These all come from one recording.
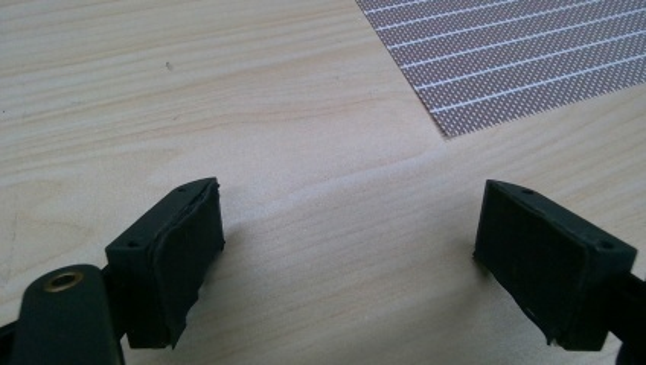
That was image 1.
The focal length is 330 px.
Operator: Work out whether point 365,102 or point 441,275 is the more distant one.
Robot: point 365,102
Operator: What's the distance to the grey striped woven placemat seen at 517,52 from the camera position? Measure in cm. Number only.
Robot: 14.1
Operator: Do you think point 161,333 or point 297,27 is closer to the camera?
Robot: point 161,333
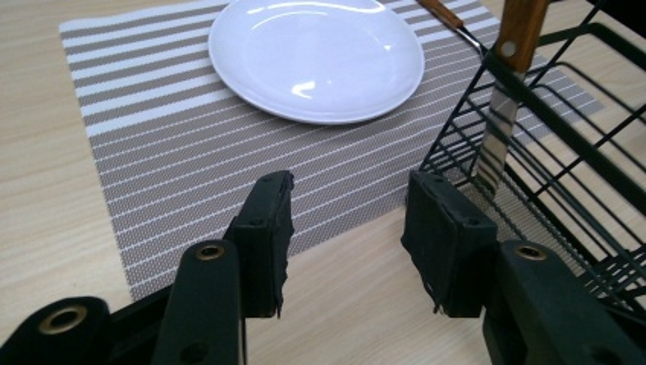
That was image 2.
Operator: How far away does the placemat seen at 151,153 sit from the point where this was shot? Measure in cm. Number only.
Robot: 24.8
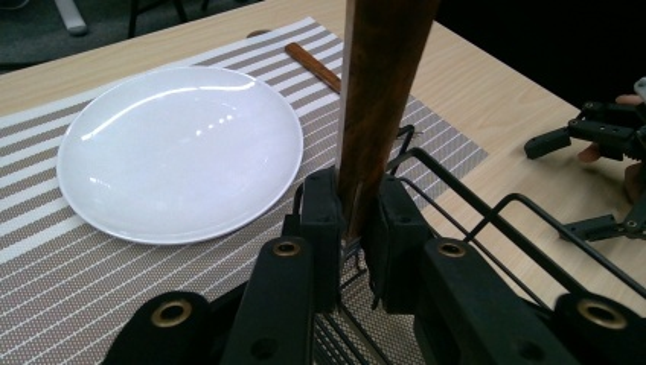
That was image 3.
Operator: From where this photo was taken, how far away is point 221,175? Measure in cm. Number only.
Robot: 28.5
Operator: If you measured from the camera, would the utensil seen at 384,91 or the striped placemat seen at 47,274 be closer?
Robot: utensil
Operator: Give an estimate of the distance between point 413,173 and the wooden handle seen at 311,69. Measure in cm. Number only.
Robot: 17.1
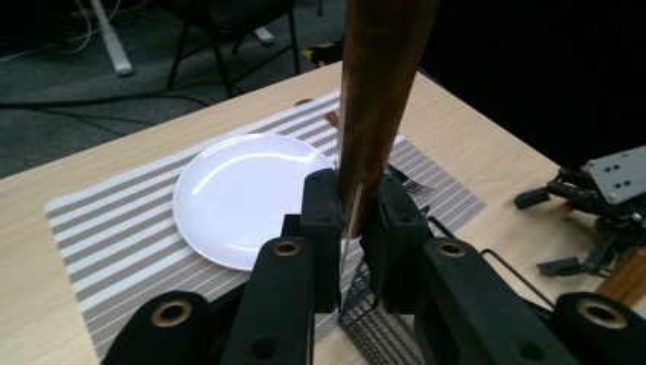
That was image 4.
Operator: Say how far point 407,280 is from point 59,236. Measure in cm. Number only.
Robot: 40.9
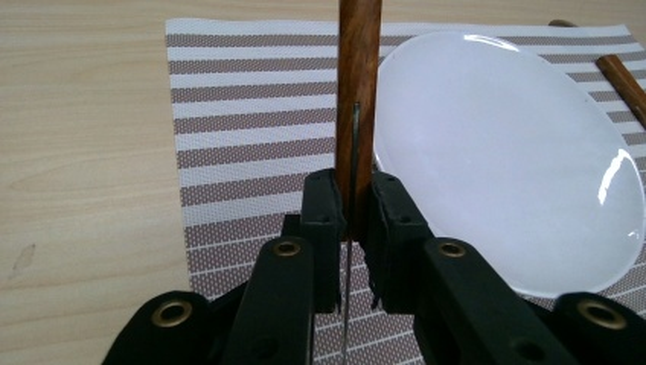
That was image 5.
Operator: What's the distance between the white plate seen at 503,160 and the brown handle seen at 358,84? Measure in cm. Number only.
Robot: 18.2
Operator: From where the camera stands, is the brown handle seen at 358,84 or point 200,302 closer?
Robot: point 200,302
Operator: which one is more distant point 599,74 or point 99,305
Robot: point 599,74
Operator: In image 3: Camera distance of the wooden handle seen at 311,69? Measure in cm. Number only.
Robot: 38.3
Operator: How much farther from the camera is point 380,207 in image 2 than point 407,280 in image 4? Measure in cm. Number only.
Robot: 16.4
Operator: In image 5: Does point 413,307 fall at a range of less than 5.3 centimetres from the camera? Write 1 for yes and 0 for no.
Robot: 0
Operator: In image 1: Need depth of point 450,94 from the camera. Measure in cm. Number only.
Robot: 12.9
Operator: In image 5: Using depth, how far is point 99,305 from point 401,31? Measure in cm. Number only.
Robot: 27.5
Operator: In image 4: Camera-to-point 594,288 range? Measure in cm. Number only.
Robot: 37.7
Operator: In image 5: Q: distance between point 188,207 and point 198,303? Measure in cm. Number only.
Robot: 12.3
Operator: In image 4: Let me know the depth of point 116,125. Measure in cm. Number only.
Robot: 133.7
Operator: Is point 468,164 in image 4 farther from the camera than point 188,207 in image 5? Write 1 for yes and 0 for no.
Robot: 1
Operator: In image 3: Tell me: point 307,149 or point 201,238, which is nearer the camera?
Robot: point 201,238
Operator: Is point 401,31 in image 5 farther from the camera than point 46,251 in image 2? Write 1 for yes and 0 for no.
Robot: 1
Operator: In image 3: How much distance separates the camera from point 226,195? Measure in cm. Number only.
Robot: 27.4
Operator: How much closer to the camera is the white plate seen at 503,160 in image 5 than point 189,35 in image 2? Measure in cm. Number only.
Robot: 9.3
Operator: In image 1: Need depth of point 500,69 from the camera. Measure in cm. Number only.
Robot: 13.6
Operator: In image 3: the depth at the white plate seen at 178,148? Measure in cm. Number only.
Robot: 29.7
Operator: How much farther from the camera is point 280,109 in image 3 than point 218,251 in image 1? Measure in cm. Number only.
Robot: 23.0
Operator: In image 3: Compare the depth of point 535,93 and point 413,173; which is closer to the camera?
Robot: point 413,173
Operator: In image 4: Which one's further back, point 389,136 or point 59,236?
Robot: point 59,236
